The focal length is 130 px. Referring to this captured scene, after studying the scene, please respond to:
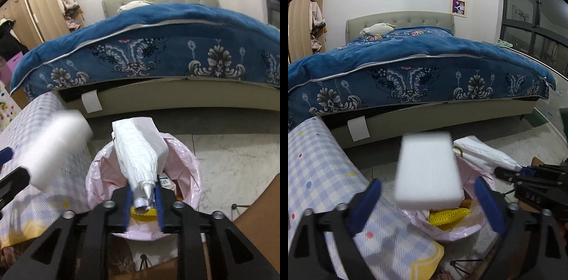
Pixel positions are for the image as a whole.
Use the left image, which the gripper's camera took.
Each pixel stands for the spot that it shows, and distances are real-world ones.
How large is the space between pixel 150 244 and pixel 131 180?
47.7 cm

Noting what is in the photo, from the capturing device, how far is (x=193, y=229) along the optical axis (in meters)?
0.052

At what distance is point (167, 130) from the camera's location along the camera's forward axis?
0.696m

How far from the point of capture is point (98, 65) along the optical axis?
1.313 ft

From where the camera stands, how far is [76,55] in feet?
1.168

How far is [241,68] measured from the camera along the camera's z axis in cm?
32.7

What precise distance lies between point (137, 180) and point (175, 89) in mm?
487

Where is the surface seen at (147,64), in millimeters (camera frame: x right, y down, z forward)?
(25, -251, 392)

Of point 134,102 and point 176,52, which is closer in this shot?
point 176,52

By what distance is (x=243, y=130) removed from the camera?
0.588 meters

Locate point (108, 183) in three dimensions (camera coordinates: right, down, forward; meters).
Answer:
(-0.087, 0.119, 0.345)

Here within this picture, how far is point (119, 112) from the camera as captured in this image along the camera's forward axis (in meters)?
0.625

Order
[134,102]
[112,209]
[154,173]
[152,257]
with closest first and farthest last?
[112,209], [154,173], [152,257], [134,102]

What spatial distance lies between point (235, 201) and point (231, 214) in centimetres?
5.9

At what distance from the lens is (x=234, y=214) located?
376mm

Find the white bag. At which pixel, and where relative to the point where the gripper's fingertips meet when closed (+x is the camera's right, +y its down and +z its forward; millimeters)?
[138, 153], offset (-5, -31, -6)

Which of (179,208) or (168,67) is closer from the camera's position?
(179,208)

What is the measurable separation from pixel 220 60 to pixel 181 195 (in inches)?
18.34
